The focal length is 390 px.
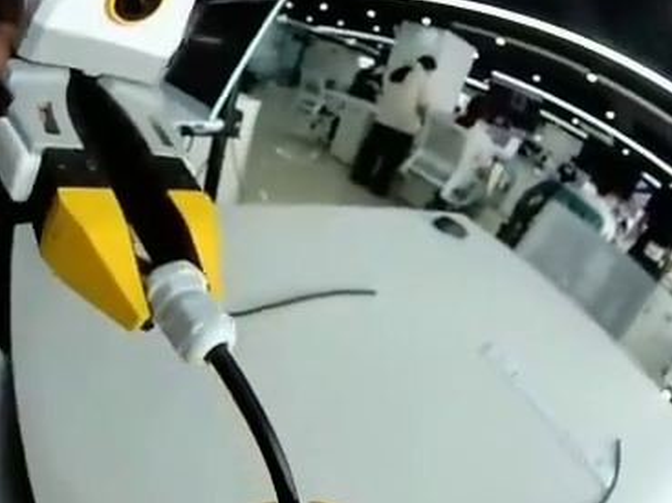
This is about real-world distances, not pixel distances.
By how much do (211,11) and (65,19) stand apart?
71.0 cm

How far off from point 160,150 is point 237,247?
0.42m

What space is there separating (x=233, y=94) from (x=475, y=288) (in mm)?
604

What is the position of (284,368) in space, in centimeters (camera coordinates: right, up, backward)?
(-5.2, -12.0, -38.4)

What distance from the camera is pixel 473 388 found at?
0.47m

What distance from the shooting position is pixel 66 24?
0.11 metres

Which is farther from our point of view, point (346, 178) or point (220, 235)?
point (346, 178)

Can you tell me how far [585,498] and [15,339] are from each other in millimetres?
692

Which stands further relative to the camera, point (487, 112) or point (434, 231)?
point (487, 112)

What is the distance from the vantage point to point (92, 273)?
9.6cm

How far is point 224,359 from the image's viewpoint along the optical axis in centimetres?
10.0

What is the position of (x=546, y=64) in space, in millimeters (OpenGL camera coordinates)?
(3178, 2874, -4681)

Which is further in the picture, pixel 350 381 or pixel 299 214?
pixel 299 214

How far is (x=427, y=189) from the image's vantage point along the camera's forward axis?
297.4 cm

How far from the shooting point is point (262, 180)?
307.5 cm

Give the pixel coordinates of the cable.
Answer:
(255, 408)

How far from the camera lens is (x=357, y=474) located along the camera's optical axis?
299mm

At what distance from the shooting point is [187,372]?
333 mm

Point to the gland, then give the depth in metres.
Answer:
[187, 313], 0.100 metres
